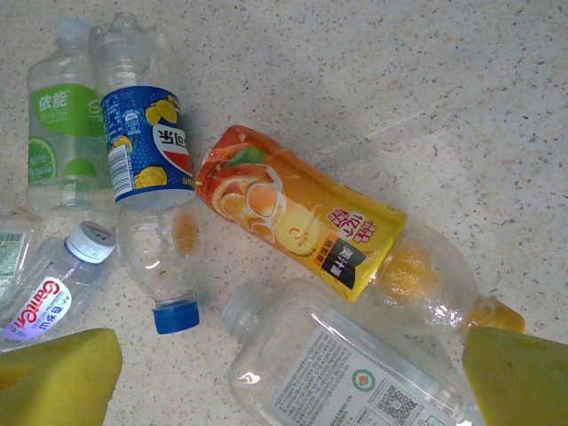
Relative to the camera, the spot at pixel (123, 341) sits at a depth of 0.291 meters.
The camera is separated from the spot at pixel (166, 386) by 0.277 meters.
Seen from the camera, the spot at pixel (400, 326) lies at a depth of 0.190 meters.
Given the spot at pixel (306, 135) and the spot at pixel (37, 220), the farther one from the lens is the spot at pixel (37, 220).
Of the spot at pixel (105, 17) and the spot at pixel (305, 81), the more distant from the viewpoint is the spot at pixel (105, 17).
From the spot at pixel (105, 17) to the spot at pixel (123, 341) it is 0.299 meters.
